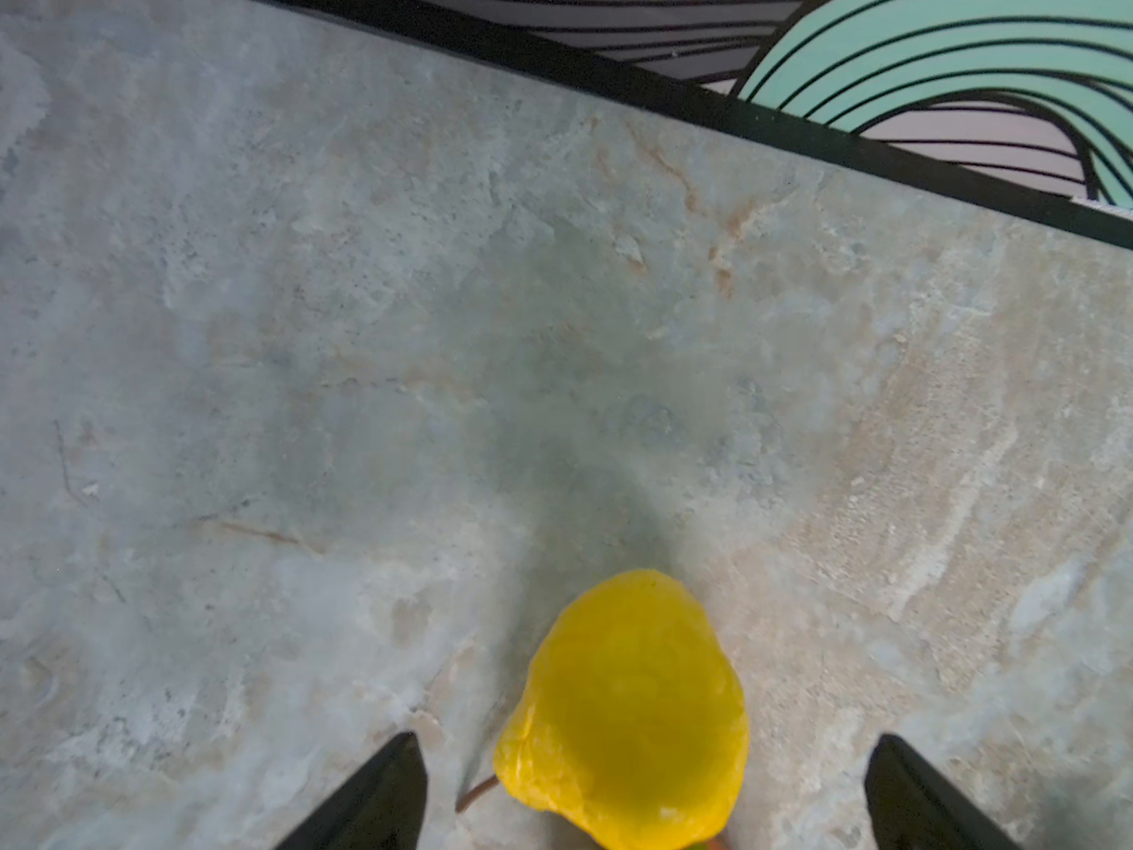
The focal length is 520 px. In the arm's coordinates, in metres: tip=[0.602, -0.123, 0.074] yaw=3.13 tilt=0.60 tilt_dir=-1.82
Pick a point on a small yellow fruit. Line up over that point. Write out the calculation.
Small yellow fruit: at (625, 714)
Spot straight below the gripper: (633, 741)
Gap right in the picture ~ -0.001 m
Gap up in the picture ~ 0.005 m
Picture right, in the arm's axes = (cos(yaw), sin(yaw)) = (cos(3.13), sin(3.13)) = (-1.000, 0.012)
Picture up, in the arm's axes = (-sin(yaw), cos(yaw)) = (-0.012, -1.000)
Move = gap right * picture right + gap up * picture up = -0.001 * (-1.000, 0.012) + 0.005 * (-0.012, -1.000) = (0.001, -0.005) m
Goal = tip + move = (0.602, -0.123) + (0.001, -0.005) = (0.603, -0.128) m
Distance to move = sqrt(0.001**2 + (-0.005)**2) = 0.005 m
Lined up before the move (within 0.02 m)? 0.005 < 0.02, so yes
